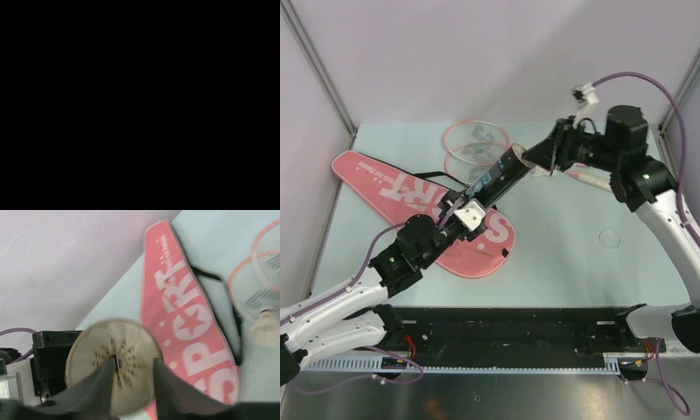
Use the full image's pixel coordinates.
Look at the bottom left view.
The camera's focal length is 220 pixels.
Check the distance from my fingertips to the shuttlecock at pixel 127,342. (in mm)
17
